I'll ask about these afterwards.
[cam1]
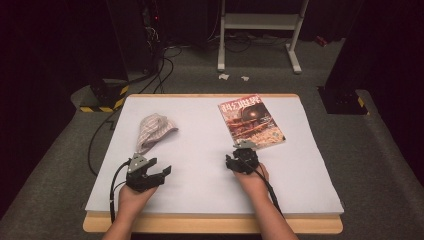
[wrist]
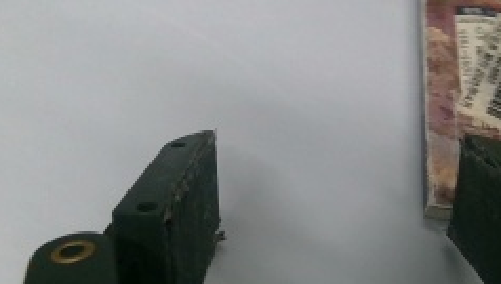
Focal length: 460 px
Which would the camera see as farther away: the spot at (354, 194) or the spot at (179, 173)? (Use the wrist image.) The spot at (354, 194).
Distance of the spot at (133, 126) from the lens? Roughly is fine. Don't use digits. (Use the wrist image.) Thirteen centimetres.
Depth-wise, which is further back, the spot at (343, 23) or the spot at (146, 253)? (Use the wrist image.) The spot at (343, 23).
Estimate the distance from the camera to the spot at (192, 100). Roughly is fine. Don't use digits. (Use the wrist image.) Thirteen centimetres.
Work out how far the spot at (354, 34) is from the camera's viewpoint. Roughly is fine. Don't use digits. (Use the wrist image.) Fourteen centimetres.
